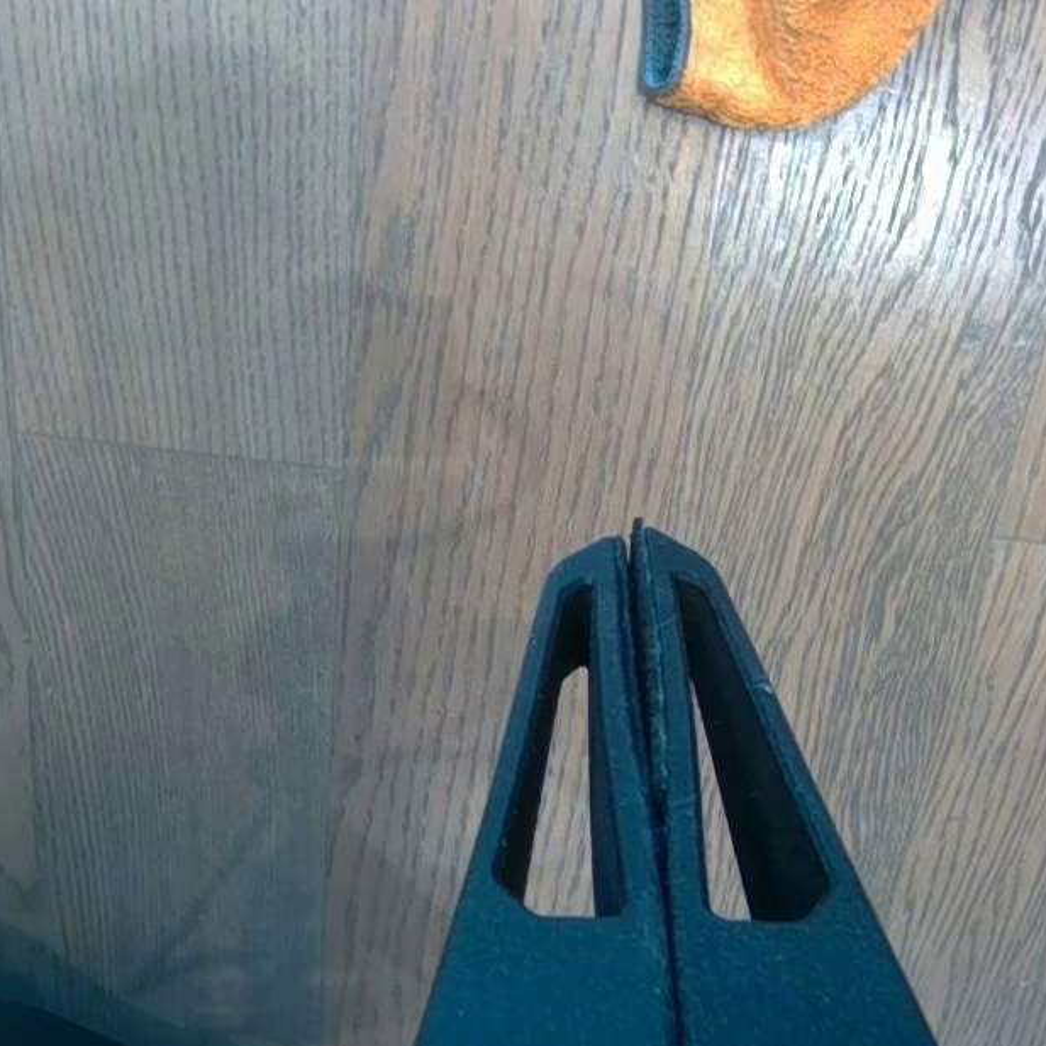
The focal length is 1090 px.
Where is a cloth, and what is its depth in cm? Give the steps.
Position in the image: (751, 61)
Edges: (643, 64), (895, 64)
Size in pixels = 895 - 643 = 252 px
Physical size ≈ 8.2 cm
Distance = focal length × physical size / size in pixels = 1090 × 8.2 / 252 = 35.5 cm
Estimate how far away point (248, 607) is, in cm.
44.5
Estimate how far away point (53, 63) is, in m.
0.373
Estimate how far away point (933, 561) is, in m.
0.435
